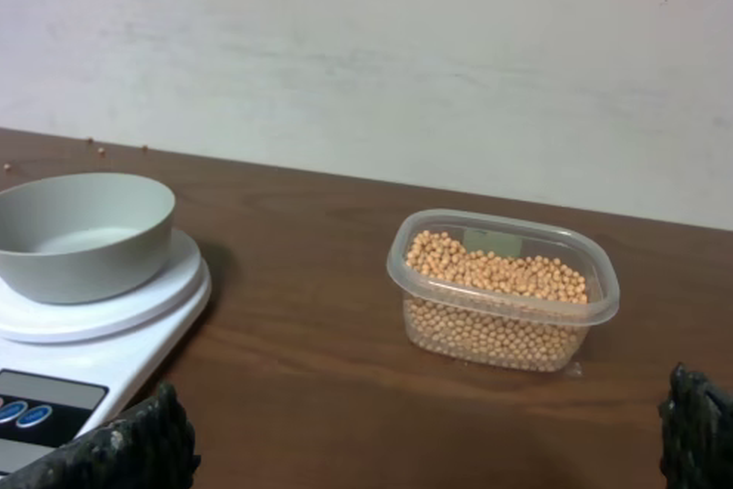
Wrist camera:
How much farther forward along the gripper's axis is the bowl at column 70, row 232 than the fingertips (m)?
0.26 meters
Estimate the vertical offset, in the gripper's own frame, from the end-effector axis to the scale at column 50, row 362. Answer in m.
down: 0.10 meters
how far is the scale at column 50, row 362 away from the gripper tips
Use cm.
29 centimeters
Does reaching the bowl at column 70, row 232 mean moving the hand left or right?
left
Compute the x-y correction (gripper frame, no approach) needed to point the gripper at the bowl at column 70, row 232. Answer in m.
left: 0.26 meters, down: 0.06 meters
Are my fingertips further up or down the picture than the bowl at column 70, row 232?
down
